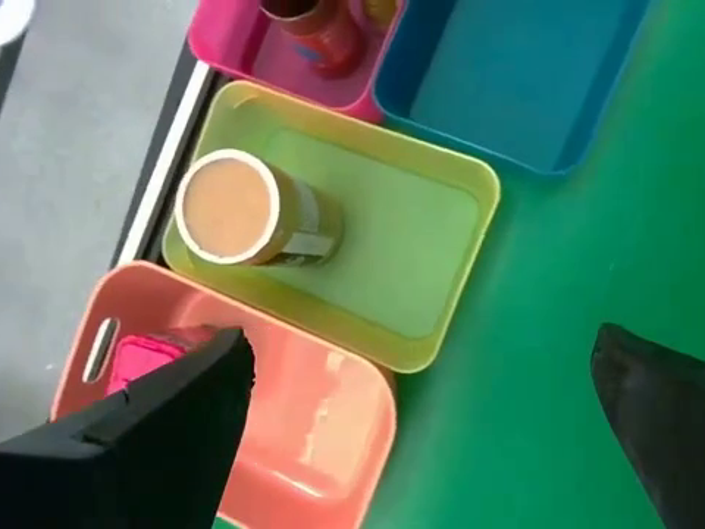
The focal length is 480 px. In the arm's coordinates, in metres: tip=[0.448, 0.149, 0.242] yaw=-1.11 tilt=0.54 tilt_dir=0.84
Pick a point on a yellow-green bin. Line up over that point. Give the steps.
Yellow-green bin: pixel (389, 243)
Going straight down, the gripper lands at: (467, 344)
Offset right in the image ≈ -0.050 m
Offset up in the image ≈ 0.070 m
Image right, in the arm's axes = (cos(yaw), sin(yaw)) = (cos(-1.11), sin(-1.11)) = (0.445, -0.896)
Image up, in the arm's axes = (-sin(yaw), cos(yaw)) = (0.896, 0.445)
Move = offset right · image right + offset up · image up = -0.050 · (0.445, -0.896) + 0.070 · (0.896, 0.445) = (0.040, 0.076) m
New position = tip + move = (0.448, 0.149) + (0.040, 0.076) = (0.488, 0.225) m
Distance to move = √(0.040² + 0.076²) = 0.086 m
Lined up before the move (within 0.02 m)? 0.086 ≥ 0.02, so no
